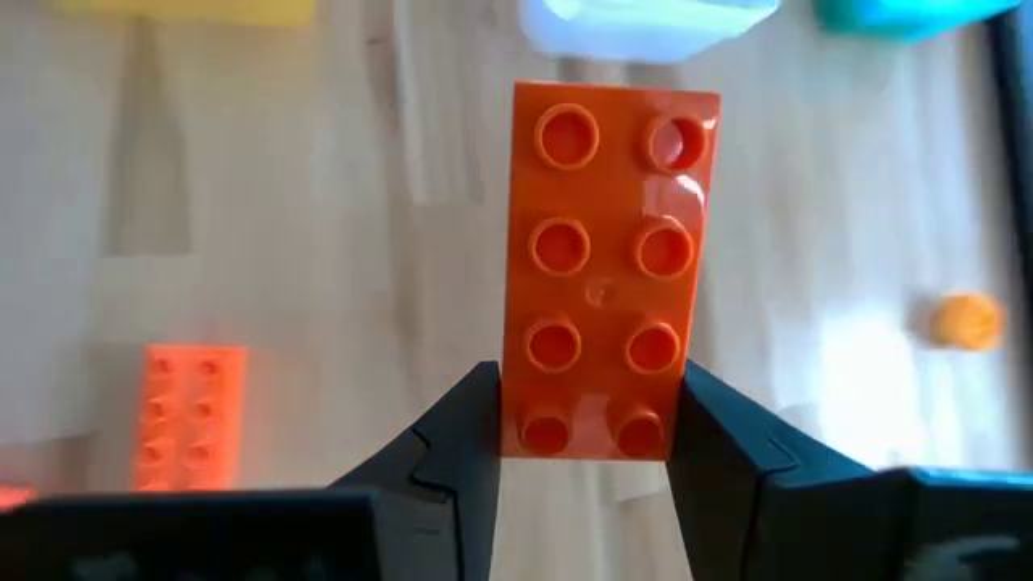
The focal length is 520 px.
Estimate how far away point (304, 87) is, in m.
0.240
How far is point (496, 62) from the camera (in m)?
0.277
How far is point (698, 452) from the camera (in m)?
0.079
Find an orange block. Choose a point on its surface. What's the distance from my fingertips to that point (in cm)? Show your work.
Where the fingertips would meet: at (576, 381), depth ≈ 10.9 cm
Orange block: at (610, 144), depth ≈ 8.2 cm
Ahead = object depth - fingertip depth = 8.2 - 10.9 = -2.7 cm
Right of the fingertips ≈ 0.3 cm
Down from the fingertips ≈ -4.2 cm
Straight-line distance = √(ahead² + right² + down²) = √((-2.7)² + 0.3² + (-4.2)²) = 5.0 cm
